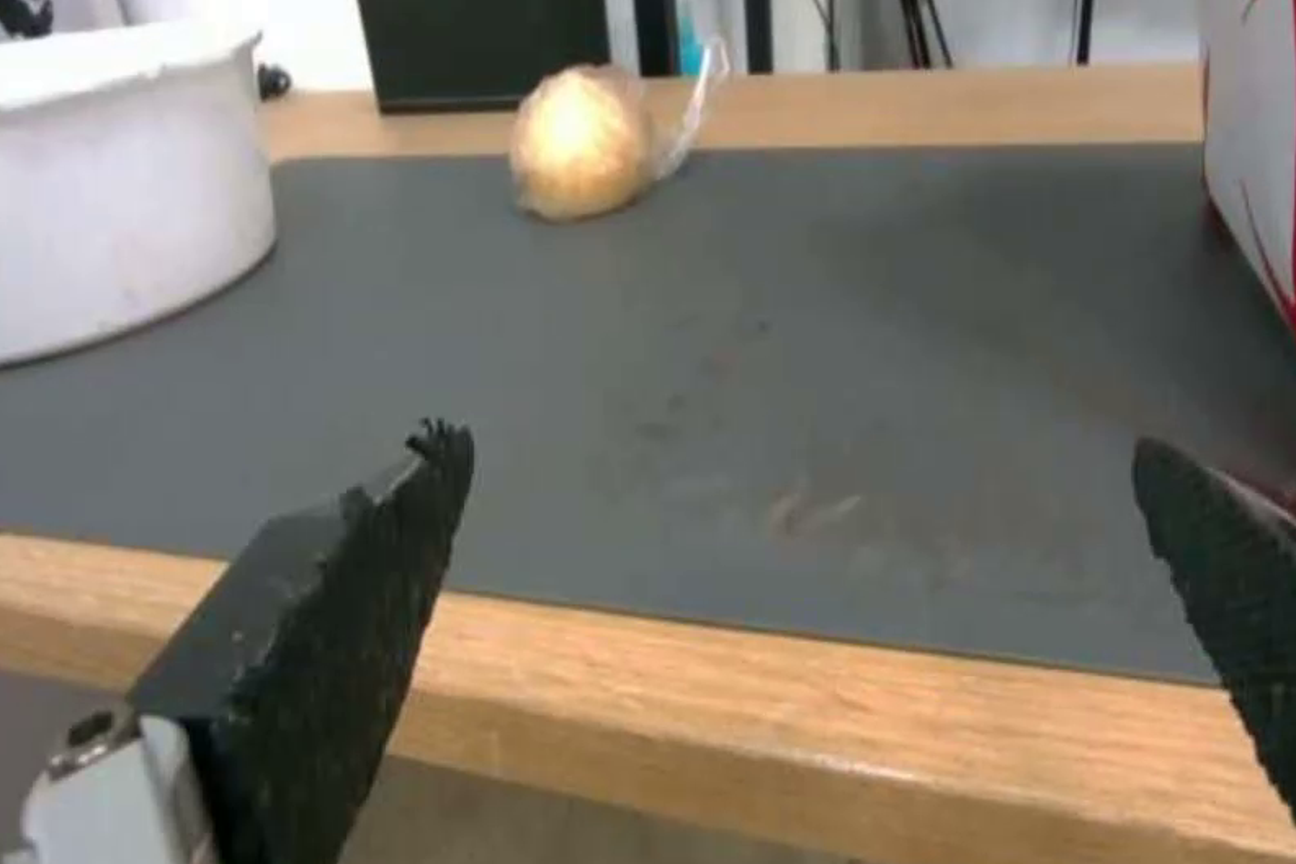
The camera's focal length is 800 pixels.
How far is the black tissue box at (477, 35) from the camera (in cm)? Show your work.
True size ~ 23.0 cm
Opposite edges: (366, 46), (607, 23)
Size in pixels = sqrt((607 - 366)**2 + (46 - 23)**2) = 242 px
Depth = focal length * true size / size in pixels = 800 * 23.0 / 242 = 76.0 cm
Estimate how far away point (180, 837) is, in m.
0.064
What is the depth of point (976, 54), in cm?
277.8
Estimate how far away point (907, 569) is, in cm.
23.0
